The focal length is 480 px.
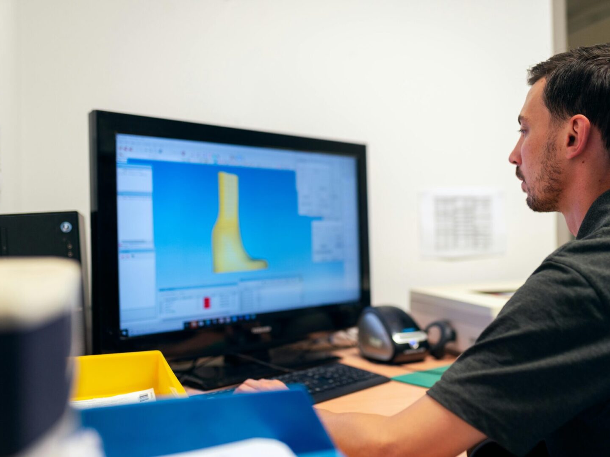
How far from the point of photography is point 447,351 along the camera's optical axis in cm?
127

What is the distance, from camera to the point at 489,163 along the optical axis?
1.70 m

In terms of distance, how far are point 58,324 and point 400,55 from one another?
4.99 ft

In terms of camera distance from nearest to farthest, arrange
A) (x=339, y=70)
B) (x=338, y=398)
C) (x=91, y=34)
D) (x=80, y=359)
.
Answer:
(x=80, y=359), (x=338, y=398), (x=91, y=34), (x=339, y=70)

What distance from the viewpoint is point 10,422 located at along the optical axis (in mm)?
204

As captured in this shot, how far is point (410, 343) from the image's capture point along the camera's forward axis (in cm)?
113

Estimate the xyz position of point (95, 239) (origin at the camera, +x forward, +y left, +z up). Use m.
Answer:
(0.85, 0.37, -0.02)

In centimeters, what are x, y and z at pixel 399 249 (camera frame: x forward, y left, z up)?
(155, -31, -7)

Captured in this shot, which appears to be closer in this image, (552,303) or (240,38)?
(552,303)

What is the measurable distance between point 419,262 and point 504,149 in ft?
1.79

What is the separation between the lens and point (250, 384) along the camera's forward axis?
2.54 ft

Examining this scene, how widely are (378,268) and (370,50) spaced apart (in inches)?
26.9

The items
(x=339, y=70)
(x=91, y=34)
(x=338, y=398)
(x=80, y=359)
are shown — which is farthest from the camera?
(x=339, y=70)

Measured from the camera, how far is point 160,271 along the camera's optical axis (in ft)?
3.06

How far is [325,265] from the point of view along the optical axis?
1197 mm

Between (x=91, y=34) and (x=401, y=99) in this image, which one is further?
(x=401, y=99)

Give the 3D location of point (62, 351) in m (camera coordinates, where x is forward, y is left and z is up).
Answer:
(0.22, 0.11, -0.06)

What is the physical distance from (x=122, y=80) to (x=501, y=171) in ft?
4.22

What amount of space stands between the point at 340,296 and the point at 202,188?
1.51 ft

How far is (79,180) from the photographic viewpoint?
1.12 meters

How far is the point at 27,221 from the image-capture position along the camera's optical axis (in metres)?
0.80

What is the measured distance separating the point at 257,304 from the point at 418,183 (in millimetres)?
770

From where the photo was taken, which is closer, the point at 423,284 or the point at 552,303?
the point at 552,303
